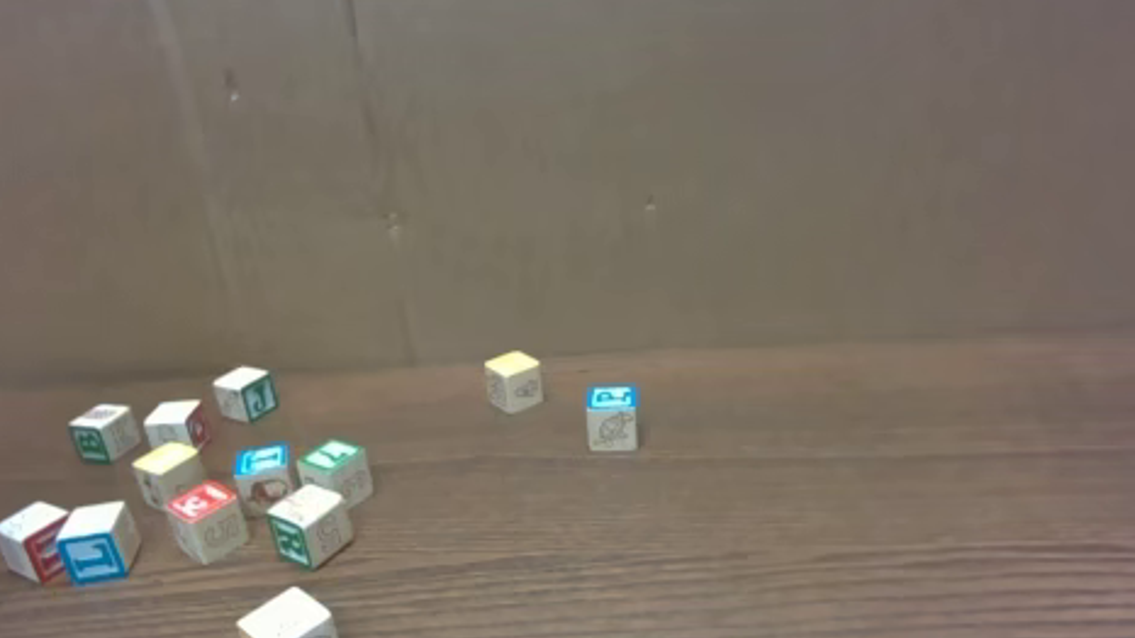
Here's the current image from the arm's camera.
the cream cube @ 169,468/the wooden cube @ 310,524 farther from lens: the cream cube
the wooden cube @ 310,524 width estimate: 4 cm
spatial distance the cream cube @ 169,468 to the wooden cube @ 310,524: 12 cm
